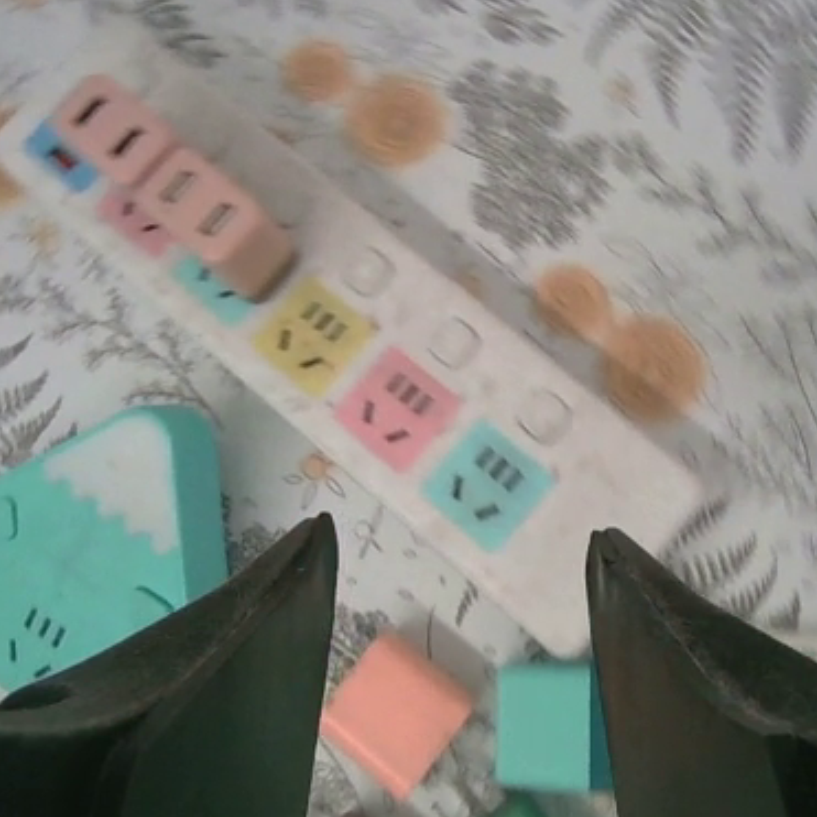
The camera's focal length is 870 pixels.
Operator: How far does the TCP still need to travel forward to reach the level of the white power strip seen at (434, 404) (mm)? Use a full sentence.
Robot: Measured along the approach axis, the fingertips are short of the white power strip seen at (434, 404) by 124 mm.
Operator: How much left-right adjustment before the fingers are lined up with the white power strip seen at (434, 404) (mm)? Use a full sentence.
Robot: The off-center distance of the white power strip seen at (434, 404) from the gripper centerline is 12 mm to the left.
